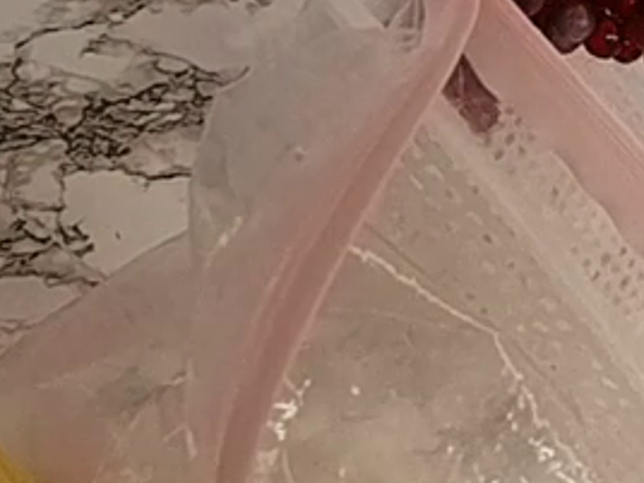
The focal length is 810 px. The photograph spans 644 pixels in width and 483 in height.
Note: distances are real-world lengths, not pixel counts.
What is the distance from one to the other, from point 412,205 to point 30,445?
7.43 inches

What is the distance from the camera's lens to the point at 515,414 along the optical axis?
35.4 cm

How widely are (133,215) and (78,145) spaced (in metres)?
0.033

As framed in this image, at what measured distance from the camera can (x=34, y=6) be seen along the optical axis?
293 mm

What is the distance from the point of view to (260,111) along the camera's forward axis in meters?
0.329

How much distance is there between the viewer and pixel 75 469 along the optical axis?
0.233 m

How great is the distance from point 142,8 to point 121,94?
0.044 meters

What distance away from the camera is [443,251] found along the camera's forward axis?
1.158ft

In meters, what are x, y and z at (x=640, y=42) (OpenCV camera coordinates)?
(0.146, -0.086, 0.341)

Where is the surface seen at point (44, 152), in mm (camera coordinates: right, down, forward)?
(-99, -31, 277)

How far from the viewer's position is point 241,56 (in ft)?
1.115

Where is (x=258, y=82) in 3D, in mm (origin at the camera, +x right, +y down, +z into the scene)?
(-26, -66, 334)

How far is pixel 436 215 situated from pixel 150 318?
0.138 metres

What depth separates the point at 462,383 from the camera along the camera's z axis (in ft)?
1.124

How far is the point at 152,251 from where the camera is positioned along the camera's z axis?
289 millimetres

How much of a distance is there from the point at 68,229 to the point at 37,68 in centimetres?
6.5

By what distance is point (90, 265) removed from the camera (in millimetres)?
275
